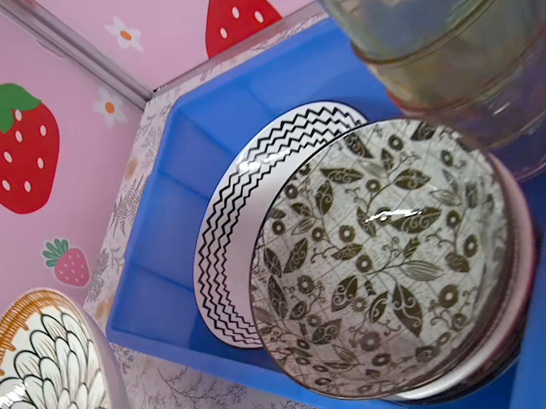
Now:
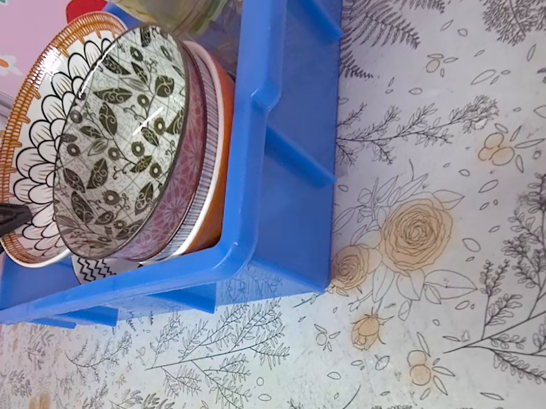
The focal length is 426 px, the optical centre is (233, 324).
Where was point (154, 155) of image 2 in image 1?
[367, 246]
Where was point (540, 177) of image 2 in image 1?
out of view
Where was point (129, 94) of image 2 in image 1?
[360, 176]
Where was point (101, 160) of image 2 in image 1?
[302, 240]
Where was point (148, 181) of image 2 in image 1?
[354, 271]
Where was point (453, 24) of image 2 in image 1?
out of view
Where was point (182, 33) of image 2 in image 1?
[438, 111]
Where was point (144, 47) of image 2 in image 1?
[414, 140]
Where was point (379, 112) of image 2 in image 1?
out of view
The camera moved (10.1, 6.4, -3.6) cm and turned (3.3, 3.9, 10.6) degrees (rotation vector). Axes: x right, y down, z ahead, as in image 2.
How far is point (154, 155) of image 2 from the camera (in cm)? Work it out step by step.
Same point in image 1: (367, 246)
Lens distortion: small, but non-square pixels can throw off triangulation
Estimated depth ≈ 27.5 cm
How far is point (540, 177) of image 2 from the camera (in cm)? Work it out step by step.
Same point in image 1: out of view, so can't triangulate
Estimated depth ≈ 19.5 cm
